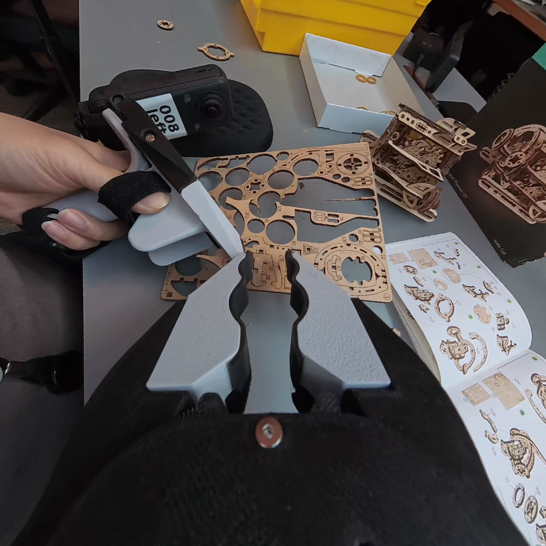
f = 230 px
What's the depth of the yellow bin seen at 325,23 in this frame?
Answer:
37.2 centimeters from the camera.
I'd like the distance from the camera to the white tray seen at 339,88.
Answer:
It's 39.0 centimeters away.
the depth at the dark box seen at 514,177?
Answer:
I'd estimate 27.9 centimeters.
nearer the camera? the spot at 152,21 or the spot at 481,380
Answer:
It looks like the spot at 481,380 is nearer.
